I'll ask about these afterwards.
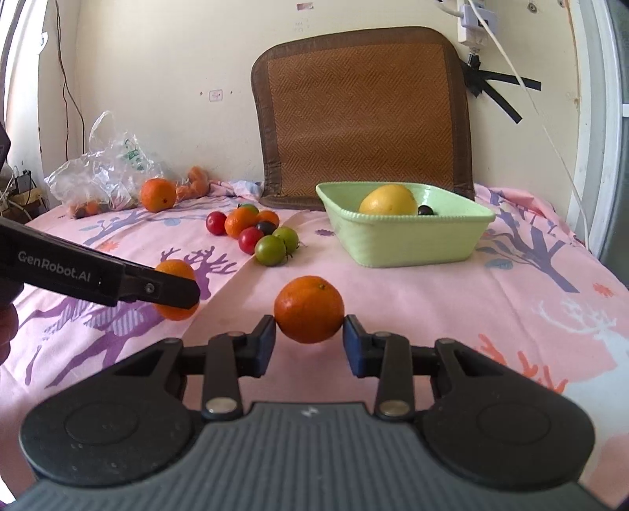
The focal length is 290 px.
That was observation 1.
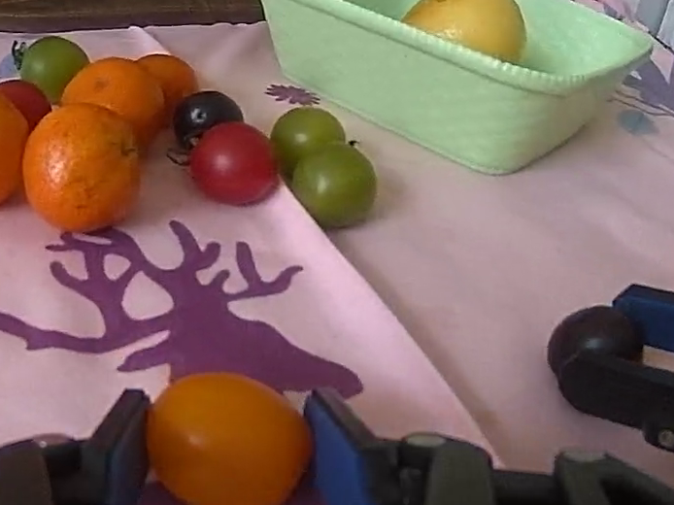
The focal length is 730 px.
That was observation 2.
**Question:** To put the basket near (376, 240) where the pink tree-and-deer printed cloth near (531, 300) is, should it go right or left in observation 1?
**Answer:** Right.

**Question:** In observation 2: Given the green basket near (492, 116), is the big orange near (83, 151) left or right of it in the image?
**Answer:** Left.

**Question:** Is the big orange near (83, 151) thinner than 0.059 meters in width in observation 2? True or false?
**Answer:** True.

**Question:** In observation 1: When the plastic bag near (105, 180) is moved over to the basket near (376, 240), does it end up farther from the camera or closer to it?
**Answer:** Closer.

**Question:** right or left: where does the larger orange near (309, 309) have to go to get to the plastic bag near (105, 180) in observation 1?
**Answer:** Left.

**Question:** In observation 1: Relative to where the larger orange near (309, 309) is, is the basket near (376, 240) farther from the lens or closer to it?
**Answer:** Farther.

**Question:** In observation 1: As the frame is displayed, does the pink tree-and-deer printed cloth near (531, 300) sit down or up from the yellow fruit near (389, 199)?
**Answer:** Down.

